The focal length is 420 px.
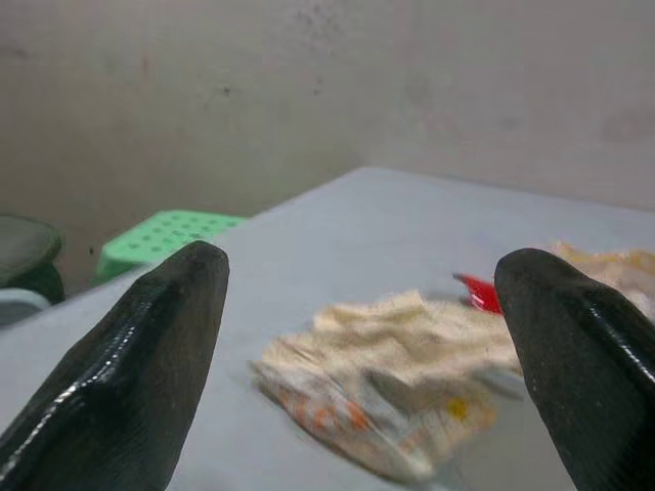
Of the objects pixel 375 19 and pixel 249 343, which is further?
pixel 375 19

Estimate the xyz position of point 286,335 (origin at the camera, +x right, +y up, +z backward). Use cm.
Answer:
(-2.5, -6.1, -26.9)

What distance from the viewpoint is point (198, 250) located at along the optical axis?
0.093 m

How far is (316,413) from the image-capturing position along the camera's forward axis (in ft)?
0.633

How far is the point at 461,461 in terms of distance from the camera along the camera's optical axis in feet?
0.618

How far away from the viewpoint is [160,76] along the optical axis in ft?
3.153

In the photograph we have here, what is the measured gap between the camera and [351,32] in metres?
0.828

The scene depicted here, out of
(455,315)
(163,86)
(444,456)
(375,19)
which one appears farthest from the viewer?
(163,86)

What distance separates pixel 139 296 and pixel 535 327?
75mm

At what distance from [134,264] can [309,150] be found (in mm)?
417

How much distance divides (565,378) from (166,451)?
0.070 metres

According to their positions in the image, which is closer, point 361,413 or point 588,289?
point 588,289

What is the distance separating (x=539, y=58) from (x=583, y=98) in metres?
0.122

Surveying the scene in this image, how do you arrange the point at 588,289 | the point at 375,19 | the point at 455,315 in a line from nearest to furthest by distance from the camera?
the point at 588,289 < the point at 455,315 < the point at 375,19

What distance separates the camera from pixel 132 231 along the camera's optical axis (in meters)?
0.814

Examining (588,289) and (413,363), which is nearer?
(588,289)

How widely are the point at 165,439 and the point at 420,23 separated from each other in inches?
35.66

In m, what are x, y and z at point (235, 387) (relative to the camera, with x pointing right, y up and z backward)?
(-0.048, -0.079, -0.222)

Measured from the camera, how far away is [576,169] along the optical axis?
85.4 cm

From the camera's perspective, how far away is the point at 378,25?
0.822 m

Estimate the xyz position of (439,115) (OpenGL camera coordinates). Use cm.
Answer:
(23.2, 25.4, -84.0)

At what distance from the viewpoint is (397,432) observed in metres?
0.178

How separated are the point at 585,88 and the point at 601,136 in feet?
0.337
